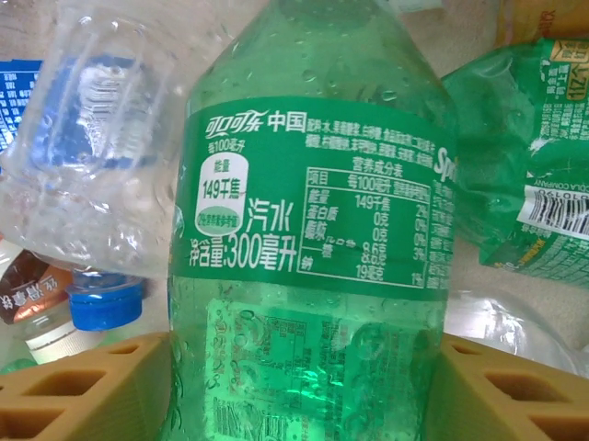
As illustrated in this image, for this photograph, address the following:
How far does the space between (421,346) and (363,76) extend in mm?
49

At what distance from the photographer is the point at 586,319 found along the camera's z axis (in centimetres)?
12.7

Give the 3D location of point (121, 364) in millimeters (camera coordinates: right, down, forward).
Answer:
(-34, 29, 72)

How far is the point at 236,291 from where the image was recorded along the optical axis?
0.06 metres

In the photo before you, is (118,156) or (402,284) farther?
(118,156)

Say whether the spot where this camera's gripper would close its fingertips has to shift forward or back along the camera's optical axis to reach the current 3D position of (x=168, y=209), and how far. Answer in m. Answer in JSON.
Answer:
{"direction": "forward", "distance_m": 0.069}

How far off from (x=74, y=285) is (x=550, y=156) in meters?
0.19

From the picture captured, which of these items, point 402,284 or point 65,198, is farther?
point 65,198

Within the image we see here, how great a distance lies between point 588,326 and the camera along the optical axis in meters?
0.13

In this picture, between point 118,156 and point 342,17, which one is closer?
point 342,17

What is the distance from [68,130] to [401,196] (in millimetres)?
129

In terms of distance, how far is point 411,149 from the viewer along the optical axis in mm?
63

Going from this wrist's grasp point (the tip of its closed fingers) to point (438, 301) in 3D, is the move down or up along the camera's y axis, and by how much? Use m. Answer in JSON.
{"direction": "up", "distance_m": 0.018}

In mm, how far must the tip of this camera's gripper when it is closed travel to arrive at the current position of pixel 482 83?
92

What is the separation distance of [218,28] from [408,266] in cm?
12.3

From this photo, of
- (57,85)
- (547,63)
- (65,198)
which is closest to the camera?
(547,63)

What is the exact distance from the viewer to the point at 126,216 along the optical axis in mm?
161

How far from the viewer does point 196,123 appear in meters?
0.07

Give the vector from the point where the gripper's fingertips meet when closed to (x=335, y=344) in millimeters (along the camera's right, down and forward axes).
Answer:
(6, -14, -37)

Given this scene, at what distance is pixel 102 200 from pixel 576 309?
0.19 metres

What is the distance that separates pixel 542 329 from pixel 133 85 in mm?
181

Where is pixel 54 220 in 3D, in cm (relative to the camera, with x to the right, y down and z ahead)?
(-10.5, 0.1, 15.9)

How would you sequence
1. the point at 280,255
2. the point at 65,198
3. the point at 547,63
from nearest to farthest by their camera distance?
1. the point at 280,255
2. the point at 547,63
3. the point at 65,198

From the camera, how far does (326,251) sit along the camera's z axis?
58mm

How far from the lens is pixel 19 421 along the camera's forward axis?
59mm

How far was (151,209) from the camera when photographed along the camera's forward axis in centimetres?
16.2

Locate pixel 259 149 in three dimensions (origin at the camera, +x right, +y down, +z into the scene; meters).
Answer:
(-0.005, -0.011, 0.060)
